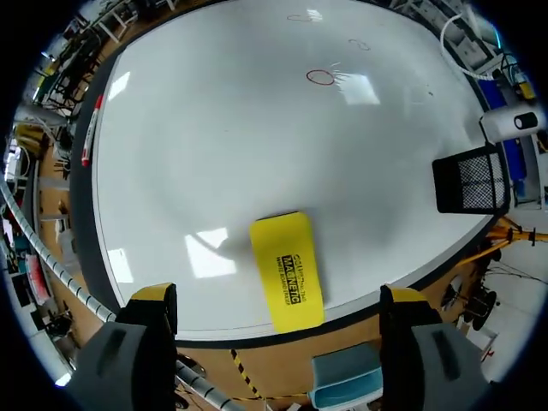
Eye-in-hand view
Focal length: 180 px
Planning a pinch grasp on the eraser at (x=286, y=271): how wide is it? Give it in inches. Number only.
1.9
